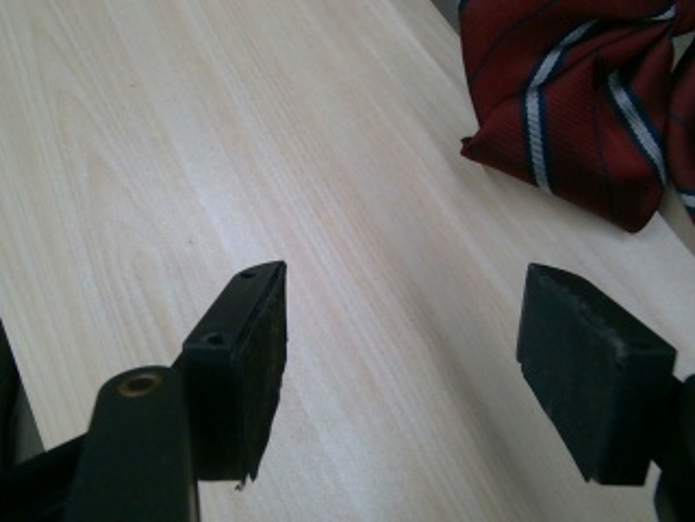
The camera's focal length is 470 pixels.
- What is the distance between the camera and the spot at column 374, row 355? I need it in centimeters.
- 17.1 cm
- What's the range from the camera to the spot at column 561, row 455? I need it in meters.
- 0.152 m
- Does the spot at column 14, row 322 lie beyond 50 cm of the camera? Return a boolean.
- False
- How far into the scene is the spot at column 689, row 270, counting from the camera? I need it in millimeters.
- 152 mm
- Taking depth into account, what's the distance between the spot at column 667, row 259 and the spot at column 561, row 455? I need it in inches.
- 2.9 in
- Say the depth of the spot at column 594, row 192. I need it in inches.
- 5.8 in
